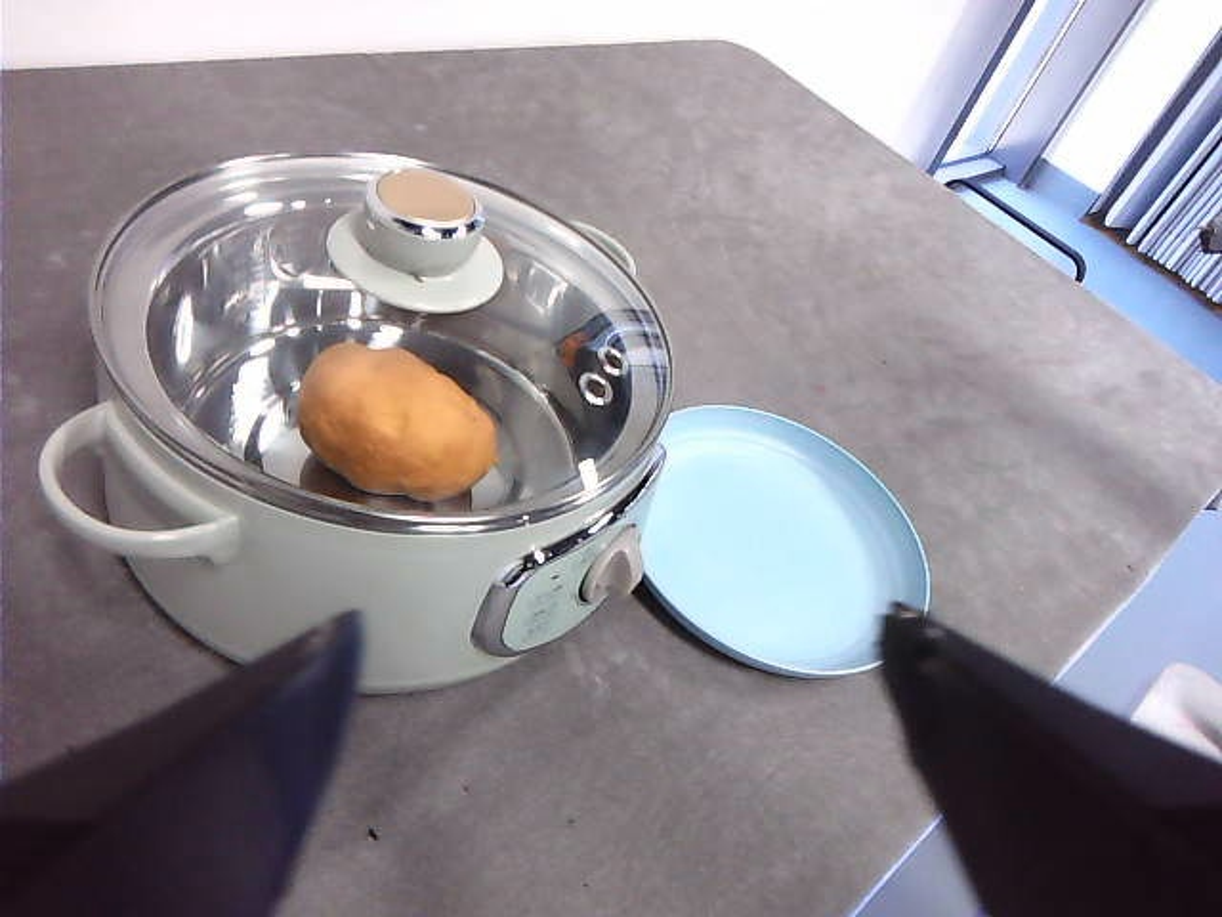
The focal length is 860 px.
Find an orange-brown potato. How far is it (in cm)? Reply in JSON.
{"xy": [388, 421], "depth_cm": 37.6}
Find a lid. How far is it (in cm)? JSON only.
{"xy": [218, 300], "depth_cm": 39.4}
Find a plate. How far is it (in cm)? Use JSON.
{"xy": [778, 545], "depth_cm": 53.1}
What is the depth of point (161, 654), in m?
0.389
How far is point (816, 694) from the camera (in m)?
0.472
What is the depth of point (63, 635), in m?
0.383
